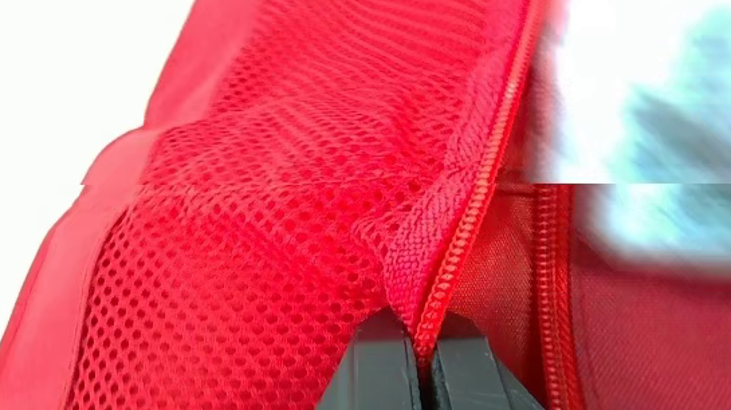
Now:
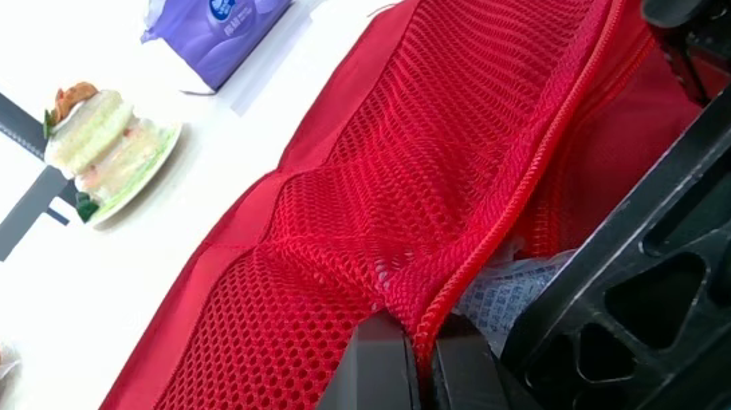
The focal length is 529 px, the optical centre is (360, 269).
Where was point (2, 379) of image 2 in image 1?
out of view
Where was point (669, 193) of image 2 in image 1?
moved
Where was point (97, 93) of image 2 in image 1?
out of view
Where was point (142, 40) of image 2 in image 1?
out of view
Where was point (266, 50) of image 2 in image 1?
out of view
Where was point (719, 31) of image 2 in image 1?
out of view
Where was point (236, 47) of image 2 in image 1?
out of view
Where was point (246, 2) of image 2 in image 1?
out of view
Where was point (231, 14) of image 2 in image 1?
out of view
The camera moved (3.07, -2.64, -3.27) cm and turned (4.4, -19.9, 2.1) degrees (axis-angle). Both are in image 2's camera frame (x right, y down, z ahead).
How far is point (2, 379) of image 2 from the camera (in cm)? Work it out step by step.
Same point in image 1: out of view, so can't triangulate
Depth by eye ≈ 41.9 cm
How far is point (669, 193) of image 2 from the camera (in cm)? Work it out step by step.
Same point in image 1: it moved, so can't triangulate
Depth by eye ≈ 7.7 cm
